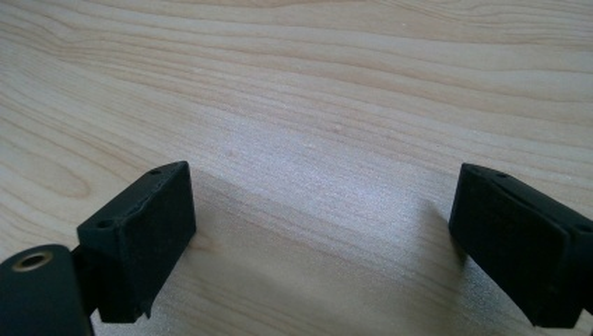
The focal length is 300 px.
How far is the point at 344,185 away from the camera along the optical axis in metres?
0.106

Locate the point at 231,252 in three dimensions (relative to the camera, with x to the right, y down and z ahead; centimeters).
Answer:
(-2.0, 2.7, 9.6)

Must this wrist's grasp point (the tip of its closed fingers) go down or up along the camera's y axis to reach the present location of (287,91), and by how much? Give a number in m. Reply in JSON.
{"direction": "up", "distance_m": 0.040}

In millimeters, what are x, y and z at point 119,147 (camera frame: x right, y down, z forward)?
(-66, -8, 113)

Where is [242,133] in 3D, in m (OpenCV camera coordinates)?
(-0.020, -0.013, 0.115)

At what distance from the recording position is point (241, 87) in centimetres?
12.5

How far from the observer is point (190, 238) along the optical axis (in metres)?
0.099

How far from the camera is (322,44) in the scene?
0.136 m

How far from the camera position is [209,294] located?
9.1 cm

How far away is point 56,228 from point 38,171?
0.99 inches

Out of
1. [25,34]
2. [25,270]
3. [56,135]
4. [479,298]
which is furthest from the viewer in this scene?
[25,34]

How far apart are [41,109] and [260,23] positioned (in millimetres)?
99

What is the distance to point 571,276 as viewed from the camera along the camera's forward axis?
0.058 m

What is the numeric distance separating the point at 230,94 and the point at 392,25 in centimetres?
8.2

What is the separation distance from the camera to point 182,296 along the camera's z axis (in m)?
0.091

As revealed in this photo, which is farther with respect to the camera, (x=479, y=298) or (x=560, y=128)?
(x=560, y=128)

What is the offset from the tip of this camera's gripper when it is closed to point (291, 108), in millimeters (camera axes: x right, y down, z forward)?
(-10, -32, 8)

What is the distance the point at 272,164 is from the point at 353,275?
0.046 meters

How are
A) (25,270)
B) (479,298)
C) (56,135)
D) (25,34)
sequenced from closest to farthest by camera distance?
(25,270)
(479,298)
(56,135)
(25,34)

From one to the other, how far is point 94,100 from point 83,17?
5.3 centimetres

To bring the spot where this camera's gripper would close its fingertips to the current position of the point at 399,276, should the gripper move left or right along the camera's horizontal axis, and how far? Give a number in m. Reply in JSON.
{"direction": "right", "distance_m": 0.023}

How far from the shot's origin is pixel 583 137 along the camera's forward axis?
0.115 meters

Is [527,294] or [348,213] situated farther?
[348,213]

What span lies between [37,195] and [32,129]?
30 mm

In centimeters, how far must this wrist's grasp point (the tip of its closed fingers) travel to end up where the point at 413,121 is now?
4.6

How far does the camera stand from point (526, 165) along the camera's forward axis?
0.110 m

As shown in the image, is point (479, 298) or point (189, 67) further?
point (189, 67)
